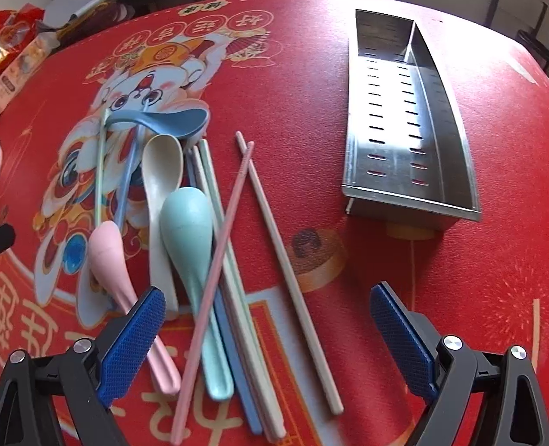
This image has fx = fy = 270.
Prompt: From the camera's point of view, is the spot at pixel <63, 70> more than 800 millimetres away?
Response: No.

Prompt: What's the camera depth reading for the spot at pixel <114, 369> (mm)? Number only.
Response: 64

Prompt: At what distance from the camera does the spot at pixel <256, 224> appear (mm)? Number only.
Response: 191

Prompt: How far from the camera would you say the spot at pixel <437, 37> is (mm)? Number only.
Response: 280

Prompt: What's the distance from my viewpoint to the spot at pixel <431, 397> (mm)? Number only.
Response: 55

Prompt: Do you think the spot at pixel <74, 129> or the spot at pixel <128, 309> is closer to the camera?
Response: spot at pixel <128, 309>

